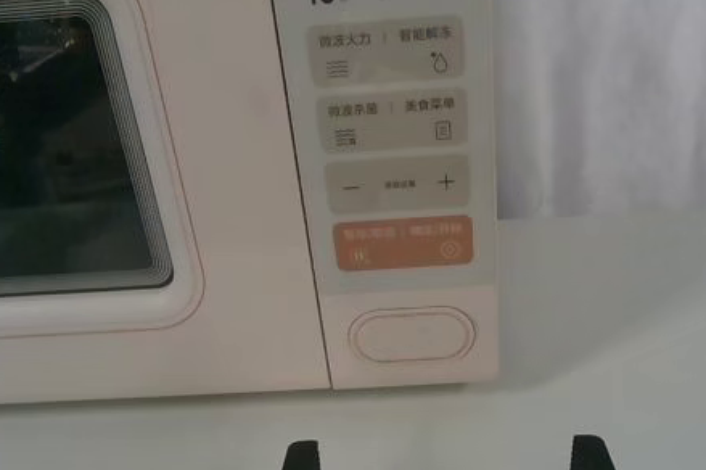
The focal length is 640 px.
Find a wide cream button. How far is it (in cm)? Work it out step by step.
Pixel: (412, 337)
Edges: (349, 337), (475, 332)
Span in pixels = sqrt((475 - 349)^2 + (337 - 332)^2) = 126 px
Real span: about 5.8 cm
Distance = focal length * real span / span in pixels = 640 * 5.8 / 126 = 29.5 cm
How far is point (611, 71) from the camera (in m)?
0.540
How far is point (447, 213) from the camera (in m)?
0.266
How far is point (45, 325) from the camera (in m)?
0.295
